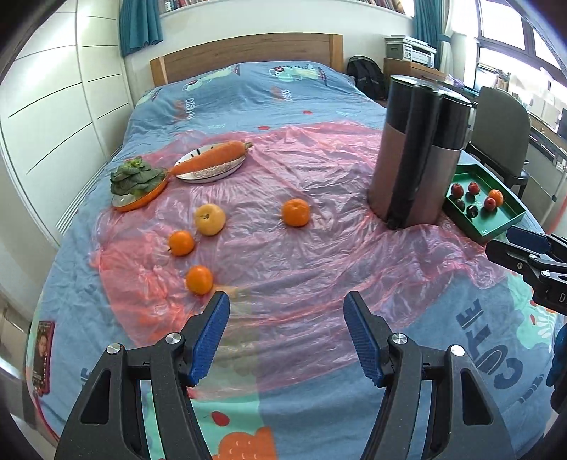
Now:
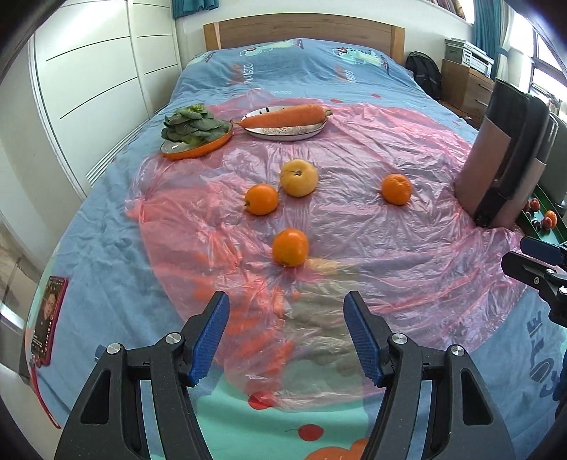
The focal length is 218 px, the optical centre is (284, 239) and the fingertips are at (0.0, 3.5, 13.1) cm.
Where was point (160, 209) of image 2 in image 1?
[112, 259]
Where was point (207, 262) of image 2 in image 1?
[144, 298]
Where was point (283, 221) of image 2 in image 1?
[197, 258]
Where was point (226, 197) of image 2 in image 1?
[157, 244]
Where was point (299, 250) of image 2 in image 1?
[204, 281]
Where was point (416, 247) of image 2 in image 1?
[309, 264]
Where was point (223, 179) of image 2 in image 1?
[155, 229]
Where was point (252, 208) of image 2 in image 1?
[174, 251]
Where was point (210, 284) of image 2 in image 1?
[147, 313]
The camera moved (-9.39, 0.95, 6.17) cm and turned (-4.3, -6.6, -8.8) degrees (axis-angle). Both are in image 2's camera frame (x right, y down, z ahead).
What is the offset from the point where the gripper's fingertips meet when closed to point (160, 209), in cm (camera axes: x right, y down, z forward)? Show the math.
In image 1: (112, 259)
Lens distortion: too large to triangulate
Depth by eye ≈ 26.9 cm
Right of the camera ≈ -17.5 cm
Down from the camera ≈ -4.2 cm
Offset = (right, down, depth) - fingertips = (-17.5, -4.2, 26.9) - (0.0, 3.5, 13.1) = (-17.5, -7.7, 13.8) cm
Between the fingers? no
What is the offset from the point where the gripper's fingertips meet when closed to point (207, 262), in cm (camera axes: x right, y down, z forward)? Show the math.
In image 1: (144, 298)
Lens distortion: too large to triangulate
Depth by eye ≈ 21.8 cm
Right of the camera ≈ -8.1 cm
Down from the camera ≈ 2.4 cm
Offset = (right, down, depth) - fingertips = (-8.1, 2.4, 21.8) - (0.0, 3.5, 13.1) = (-8.1, -1.1, 8.7) cm
Between the fingers? no
